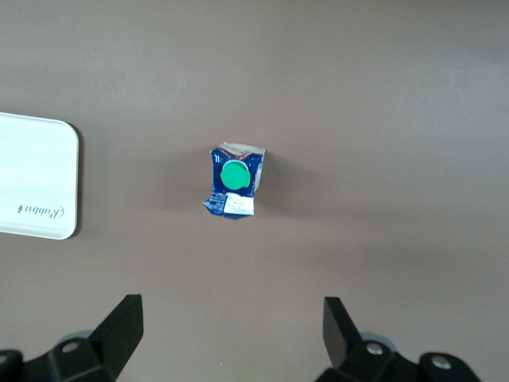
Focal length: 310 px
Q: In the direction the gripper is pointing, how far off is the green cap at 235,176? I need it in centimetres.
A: 20.4 centimetres
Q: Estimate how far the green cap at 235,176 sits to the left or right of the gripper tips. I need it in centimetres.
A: Left 1.1 centimetres
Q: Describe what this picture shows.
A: A small blue and white carton with a round green cap sits on a plain greyish-beige surface, with part of a white rounded object at the left and two black gripper fingers at the bottom.
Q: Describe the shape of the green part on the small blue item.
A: Round, like a disc
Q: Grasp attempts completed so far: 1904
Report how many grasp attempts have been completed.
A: 1904 grasp attempts have been completed.
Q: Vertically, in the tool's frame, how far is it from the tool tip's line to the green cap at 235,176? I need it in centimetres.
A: Up 5.5 centimetres
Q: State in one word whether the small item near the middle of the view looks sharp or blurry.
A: Sharp
